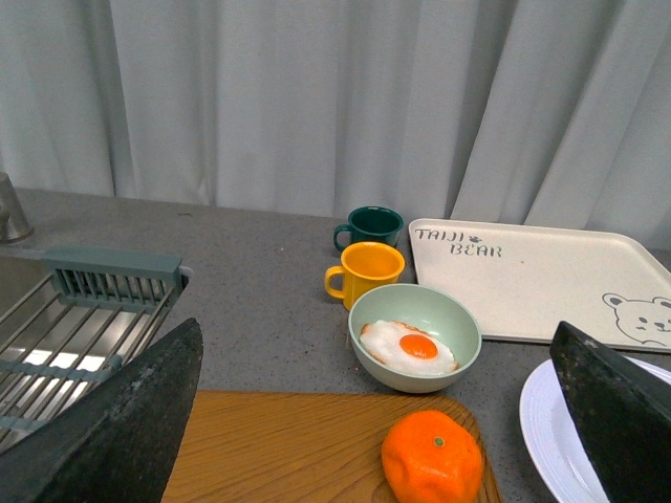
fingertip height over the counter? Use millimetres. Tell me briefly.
The tool tip's height over the counter is 273 mm.
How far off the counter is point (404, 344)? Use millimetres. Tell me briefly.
Relative to the counter, the height of point (404, 344) is 28 mm.
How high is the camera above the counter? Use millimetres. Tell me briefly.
The lens's height over the counter is 343 mm.
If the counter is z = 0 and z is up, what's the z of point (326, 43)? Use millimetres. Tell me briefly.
Measured up from the counter, point (326, 43) is at 277 mm.
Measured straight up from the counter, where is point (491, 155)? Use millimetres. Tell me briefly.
Relative to the counter, the height of point (491, 155) is 140 mm.
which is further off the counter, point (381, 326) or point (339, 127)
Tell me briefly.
The one that's higher is point (339, 127).
